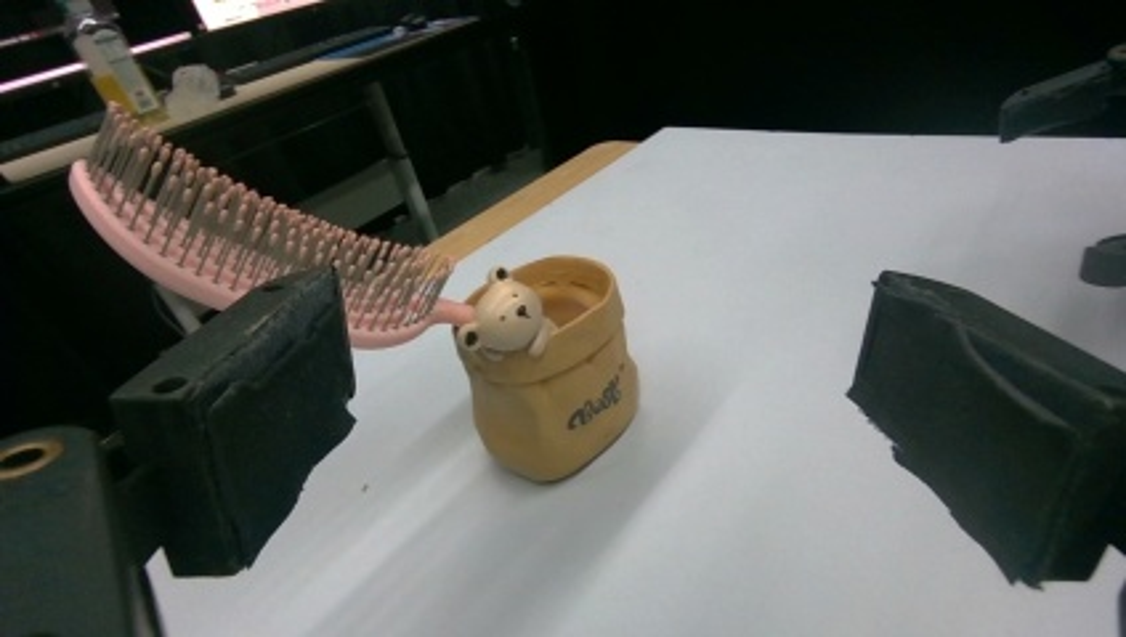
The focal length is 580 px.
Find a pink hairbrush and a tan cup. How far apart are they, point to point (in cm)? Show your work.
Pink hairbrush: at (213, 240), depth ≈ 17.3 cm
Tan cup: at (556, 399), depth ≈ 24.5 cm
Gap across the image ≈ 11.8 cm
Depth gap = 24.5 - 17.3 = 7.2 cm
Distance = sqrt(gap across the image^2 + depth gap^2) = sqrt(11.8^2 + 7.2^2) = 13.8 cm
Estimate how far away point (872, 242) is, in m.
0.378
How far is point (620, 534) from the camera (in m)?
0.241
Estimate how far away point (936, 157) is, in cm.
45.4
